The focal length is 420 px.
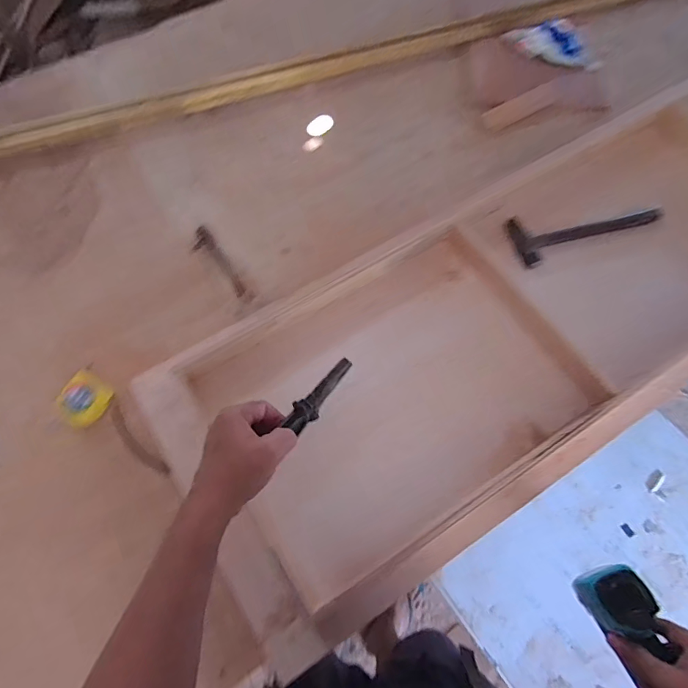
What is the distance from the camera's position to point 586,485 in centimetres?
135.7

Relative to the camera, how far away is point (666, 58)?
3.410 feet

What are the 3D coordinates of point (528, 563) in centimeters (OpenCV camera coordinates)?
(55.7, 67.2, 128.8)

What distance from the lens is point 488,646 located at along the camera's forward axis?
1177 mm

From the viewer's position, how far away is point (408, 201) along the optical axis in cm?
83.9

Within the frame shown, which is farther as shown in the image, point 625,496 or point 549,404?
point 625,496

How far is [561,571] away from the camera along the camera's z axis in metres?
1.273

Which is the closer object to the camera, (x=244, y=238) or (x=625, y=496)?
(x=244, y=238)

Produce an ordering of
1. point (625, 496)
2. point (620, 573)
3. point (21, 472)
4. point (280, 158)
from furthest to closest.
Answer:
point (625, 496) > point (280, 158) > point (21, 472) > point (620, 573)

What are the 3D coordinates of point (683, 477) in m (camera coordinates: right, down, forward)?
(1.088, 0.437, 1.417)

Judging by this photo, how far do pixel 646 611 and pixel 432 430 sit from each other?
357 mm

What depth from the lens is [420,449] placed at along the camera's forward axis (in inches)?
29.70

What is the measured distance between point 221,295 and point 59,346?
274mm

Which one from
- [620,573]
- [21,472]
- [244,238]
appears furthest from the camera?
[244,238]

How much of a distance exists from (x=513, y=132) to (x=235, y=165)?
20.59 inches

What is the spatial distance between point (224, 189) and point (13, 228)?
0.379 m

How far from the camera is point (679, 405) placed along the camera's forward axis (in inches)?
59.44

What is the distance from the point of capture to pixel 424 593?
1.231 meters

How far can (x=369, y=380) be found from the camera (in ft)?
2.523

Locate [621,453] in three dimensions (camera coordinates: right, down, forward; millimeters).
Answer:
(894, 360, 1416)

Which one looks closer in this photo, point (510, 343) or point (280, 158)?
point (510, 343)

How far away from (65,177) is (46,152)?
7.6 centimetres

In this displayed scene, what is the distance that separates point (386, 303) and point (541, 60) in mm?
624
